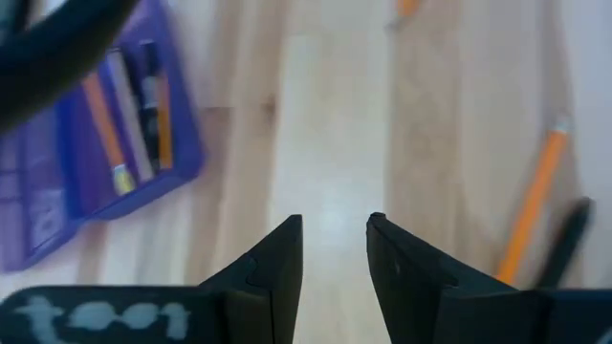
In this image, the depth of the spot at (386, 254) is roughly 84 millimetres.
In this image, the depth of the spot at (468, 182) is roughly 196 millimetres.
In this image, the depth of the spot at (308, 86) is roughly 246 millimetres.
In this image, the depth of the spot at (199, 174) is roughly 270 millimetres.
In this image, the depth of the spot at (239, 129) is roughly 264 millimetres.
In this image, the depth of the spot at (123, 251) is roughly 289 millimetres.
